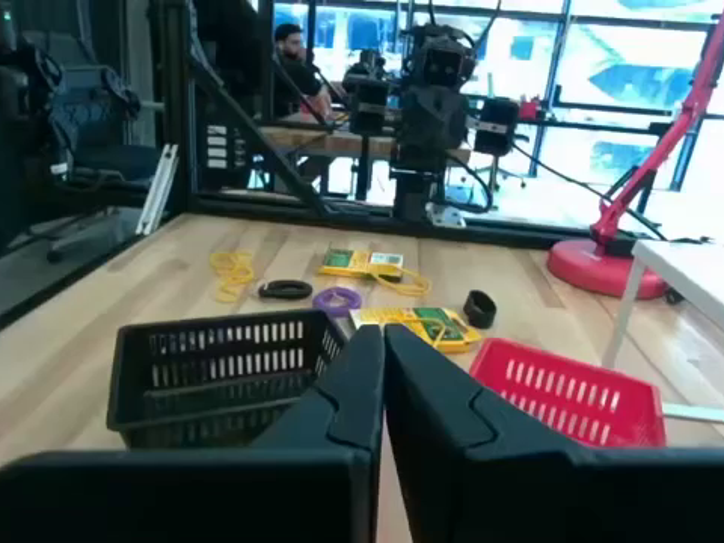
In this photo, of point (x=210, y=116) and point (x=564, y=106), the one closer to the camera is point (x=210, y=116).
The z-distance from the camera to point (x=595, y=71) is 3.7 m.
Point (x=598, y=58) appears at a camera distance of 3.7 m.
Point (x=696, y=184) lies at roughly 3.7 m from the camera.
The picture puts point (x=608, y=202) at a depth of 0.7 m.
Point (x=564, y=106) lies at a distance from point (x=598, y=58) of about 0.4 m.
